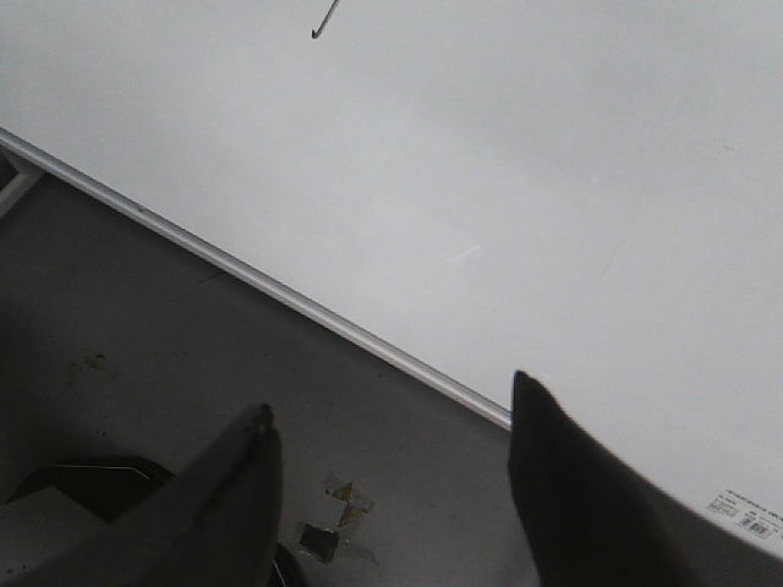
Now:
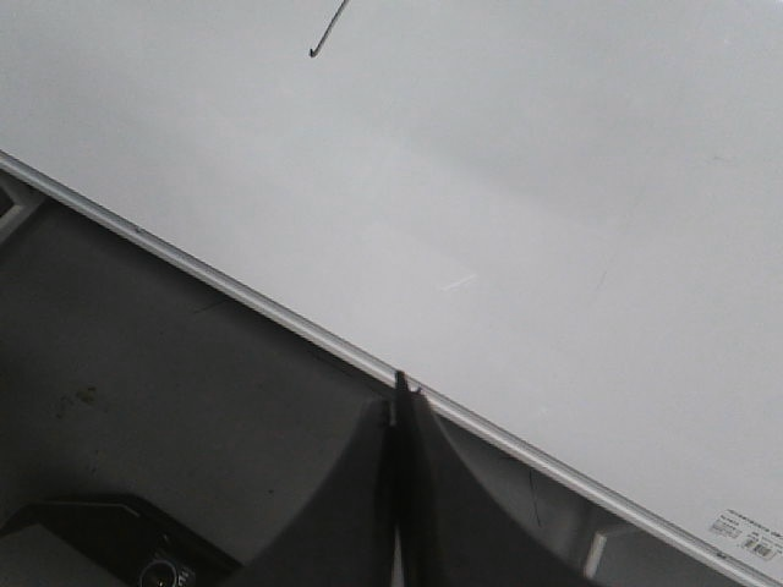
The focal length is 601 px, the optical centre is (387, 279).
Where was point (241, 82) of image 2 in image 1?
[241, 60]
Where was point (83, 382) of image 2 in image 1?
[91, 348]
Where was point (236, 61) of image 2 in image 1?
[236, 38]
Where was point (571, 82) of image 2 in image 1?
[580, 65]
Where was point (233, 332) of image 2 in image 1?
[238, 299]
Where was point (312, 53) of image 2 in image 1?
[314, 34]
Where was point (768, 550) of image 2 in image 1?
[765, 529]
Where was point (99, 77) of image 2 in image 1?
[97, 53]
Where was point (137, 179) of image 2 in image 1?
[138, 157]
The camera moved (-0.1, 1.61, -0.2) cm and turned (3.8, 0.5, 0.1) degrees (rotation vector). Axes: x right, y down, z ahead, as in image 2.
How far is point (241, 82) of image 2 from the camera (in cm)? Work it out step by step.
In image 1: (241, 60)
Lens distortion: small
With the camera's turn undone = (241, 60) rotated by (-3.8, -0.5, -0.1) degrees = (238, 104)
Disparity in y = 104 - 82 = 22 px
Pixels from centre = 104 - 279 = -175 px
Depth = (focal length * move down - pixels from centre * move ahead) / disparity = (601 * 1.61 - (-175) * (-0.2)) / 22 = (967.61 - 35) / 22 = 932.61 / 22 = 42.4 cm
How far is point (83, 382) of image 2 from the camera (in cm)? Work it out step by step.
In image 1: (91, 348)
Lens distortion: small
With the camera's turn undone = (91, 348) rotated by (-3.8, -0.5, -0.1) degrees = (82, 390)
Disparity in y = 390 - 382 = 8 px, too small to triangulate
Depth ≈ 118.2 cm
